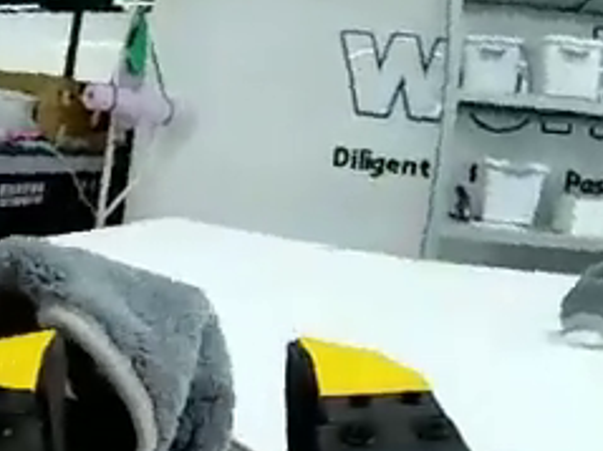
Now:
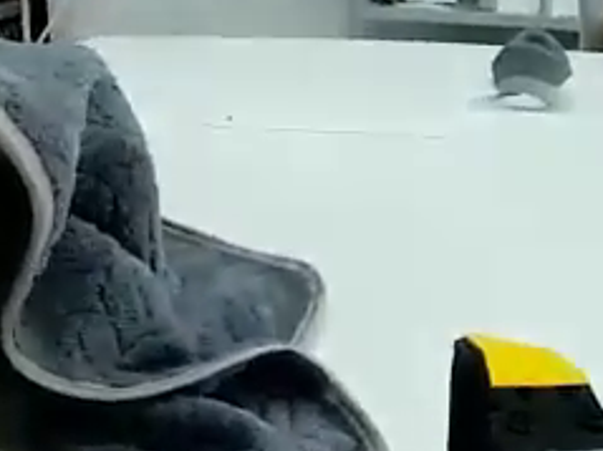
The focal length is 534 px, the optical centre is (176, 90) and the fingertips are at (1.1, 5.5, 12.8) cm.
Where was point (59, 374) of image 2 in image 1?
out of view
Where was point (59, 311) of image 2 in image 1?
out of view
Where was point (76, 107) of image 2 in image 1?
[190, 359]
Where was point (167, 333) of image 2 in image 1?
out of view
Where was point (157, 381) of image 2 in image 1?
out of view
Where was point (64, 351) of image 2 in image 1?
out of view
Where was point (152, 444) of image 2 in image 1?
out of view
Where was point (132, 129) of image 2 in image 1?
[223, 368]
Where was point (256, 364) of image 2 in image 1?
out of view
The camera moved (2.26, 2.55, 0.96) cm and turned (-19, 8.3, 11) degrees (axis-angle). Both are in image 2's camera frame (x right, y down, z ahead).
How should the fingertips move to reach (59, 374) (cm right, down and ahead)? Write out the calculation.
In image 1: out of view, so can't triangulate
Estimated depth ≈ 17.0 cm
Right of the camera ≈ -4.2 cm
Down from the camera ≈ 10.3 cm
From the fingertips = (right, down, depth) - fingertips = (-4.2, 10.3, 17.0) - (1.1, 5.5, 12.8) = (-5.3, 4.8, 4.2) cm
Between the fingers? no
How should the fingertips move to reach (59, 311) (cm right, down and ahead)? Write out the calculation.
In image 1: out of view, so can't triangulate
Estimated depth ≈ 18.2 cm
Right of the camera ≈ -4.3 cm
Down from the camera ≈ 8.2 cm
From the fingertips = (right, down, depth) - fingertips = (-4.3, 8.2, 18.2) - (1.1, 5.5, 12.8) = (-5.4, 2.7, 5.4) cm
Between the fingers? no
